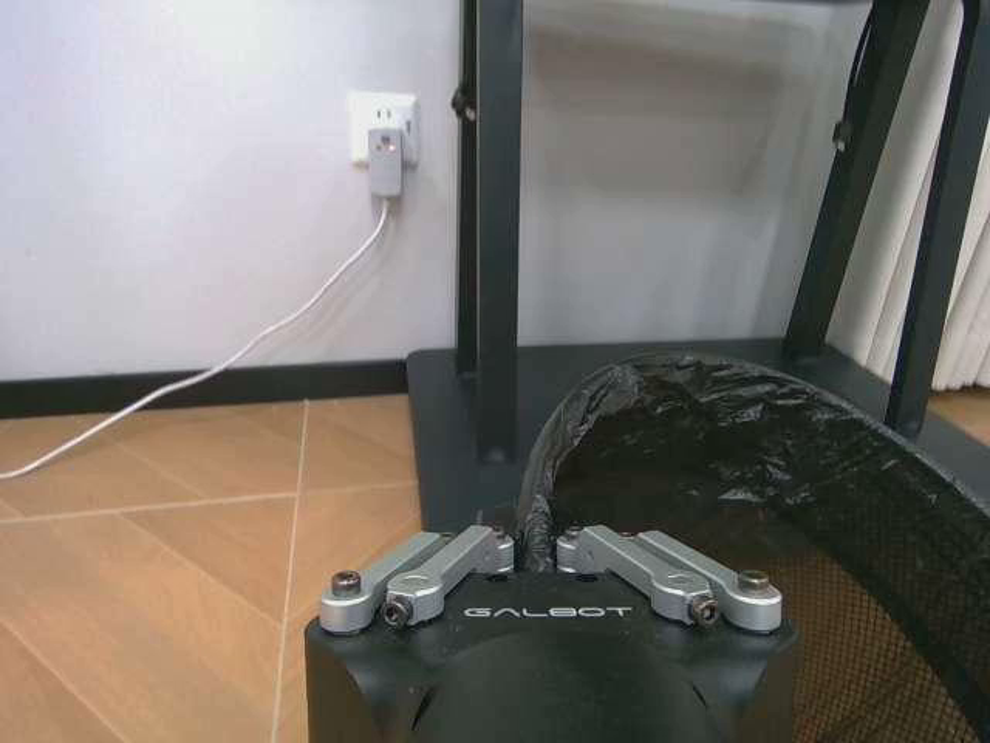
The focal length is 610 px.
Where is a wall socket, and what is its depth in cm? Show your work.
Position in the image: (368, 109)
Opposite edges: (350, 128), (418, 128)
Span in the image = 418 - 350 = 68 px
Physical span: about 8.7 cm
Distance = focal length * physical span / span in the image = 610 * 8.7 / 68 = 78.0 cm
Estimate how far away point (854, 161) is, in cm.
80.1
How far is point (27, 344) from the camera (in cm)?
82.1
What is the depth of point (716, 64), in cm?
84.4
